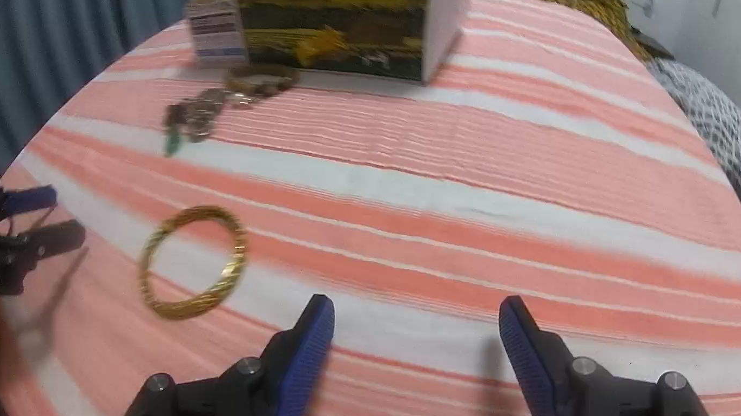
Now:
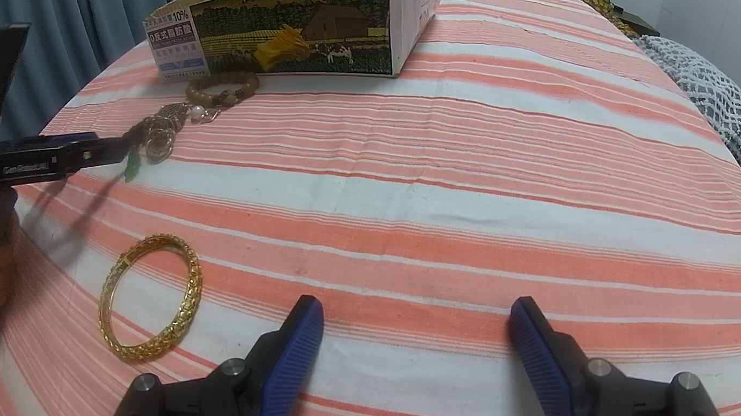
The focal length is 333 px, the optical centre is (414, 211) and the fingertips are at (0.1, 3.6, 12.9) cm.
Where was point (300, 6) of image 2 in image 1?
[343, 11]
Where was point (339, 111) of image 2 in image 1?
[374, 111]
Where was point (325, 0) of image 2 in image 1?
[369, 8]
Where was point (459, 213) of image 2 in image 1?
[479, 207]
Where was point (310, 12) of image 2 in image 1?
[352, 18]
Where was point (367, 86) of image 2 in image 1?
[399, 90]
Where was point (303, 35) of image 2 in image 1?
[344, 38]
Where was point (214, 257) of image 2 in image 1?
[259, 228]
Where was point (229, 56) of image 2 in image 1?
[268, 49]
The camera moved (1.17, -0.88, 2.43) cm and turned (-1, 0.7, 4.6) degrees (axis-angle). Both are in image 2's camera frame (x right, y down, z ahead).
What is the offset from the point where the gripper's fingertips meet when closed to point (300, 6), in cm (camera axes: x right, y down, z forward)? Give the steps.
In image 1: (343, 11)
Lens distortion: too large to triangulate
Depth by eye ~ 20.0 cm
Right of the camera ~ -8.4 cm
Down from the camera ~ -15.1 cm
Offset = (right, down, depth) - fingertips = (-8.4, -15.1, 20.0) - (0.1, 3.6, 12.9) = (-8.5, -18.7, 7.1) cm
Between the fingers? no
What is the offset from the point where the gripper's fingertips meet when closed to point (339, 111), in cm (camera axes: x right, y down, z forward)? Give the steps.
In image 1: (374, 111)
Lens distortion: too large to triangulate
Depth by eye ~ 20.8 cm
Right of the camera ~ -5.0 cm
Down from the camera ~ -6.6 cm
Offset = (right, down, depth) - fingertips = (-5.0, -6.6, 20.8) - (0.1, 3.6, 12.9) = (-5.1, -10.2, 7.9) cm
Between the fingers? no
